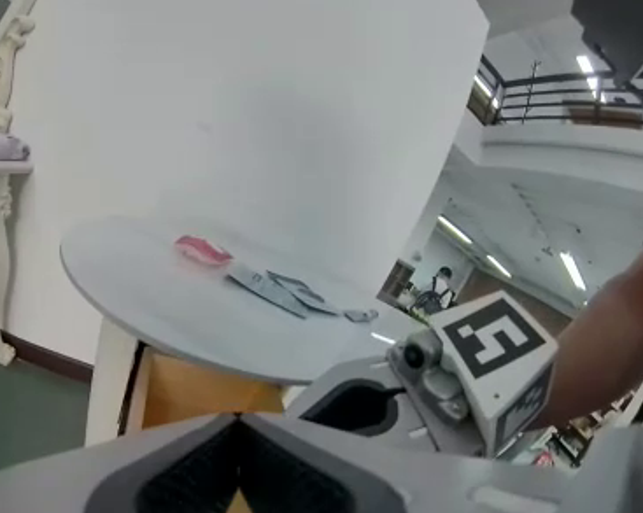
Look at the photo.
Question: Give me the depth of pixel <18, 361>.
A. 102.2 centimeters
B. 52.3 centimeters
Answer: B

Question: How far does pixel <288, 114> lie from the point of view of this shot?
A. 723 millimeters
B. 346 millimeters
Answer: A

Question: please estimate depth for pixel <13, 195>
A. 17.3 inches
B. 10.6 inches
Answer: A

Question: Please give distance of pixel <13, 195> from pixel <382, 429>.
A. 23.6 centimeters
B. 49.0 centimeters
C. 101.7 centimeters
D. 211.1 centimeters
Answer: C

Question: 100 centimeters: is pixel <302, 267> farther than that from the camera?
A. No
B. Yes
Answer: A

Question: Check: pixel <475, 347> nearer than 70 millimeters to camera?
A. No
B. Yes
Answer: A

